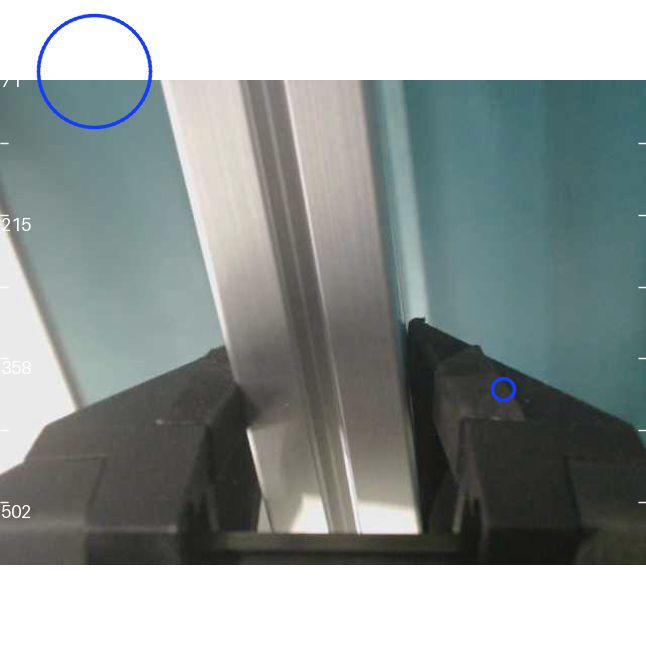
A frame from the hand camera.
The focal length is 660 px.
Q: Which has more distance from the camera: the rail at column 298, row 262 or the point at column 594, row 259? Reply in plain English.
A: The point at column 594, row 259.
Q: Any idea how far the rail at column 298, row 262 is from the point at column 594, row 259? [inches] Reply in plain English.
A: ~14 inches
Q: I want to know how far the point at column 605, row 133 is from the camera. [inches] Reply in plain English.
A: Roughly 15 inches.
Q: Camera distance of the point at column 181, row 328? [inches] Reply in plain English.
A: I'd estimate 20 inches.
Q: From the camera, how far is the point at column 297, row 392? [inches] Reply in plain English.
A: The camera is 5 inches from the point at column 297, row 392.
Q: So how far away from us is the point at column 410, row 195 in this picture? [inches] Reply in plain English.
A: Approximately 17 inches.
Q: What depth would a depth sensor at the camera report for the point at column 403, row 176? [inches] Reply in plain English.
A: Close to 17 inches.
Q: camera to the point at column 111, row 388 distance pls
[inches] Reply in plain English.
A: It's roughly 21 inches from the lens.
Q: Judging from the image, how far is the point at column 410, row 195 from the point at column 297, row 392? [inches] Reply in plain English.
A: Around 13 inches, point to point.
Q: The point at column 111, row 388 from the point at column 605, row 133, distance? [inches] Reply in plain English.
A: Around 16 inches.
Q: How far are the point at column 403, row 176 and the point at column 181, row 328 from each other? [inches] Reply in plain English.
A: I'd say 8 inches.
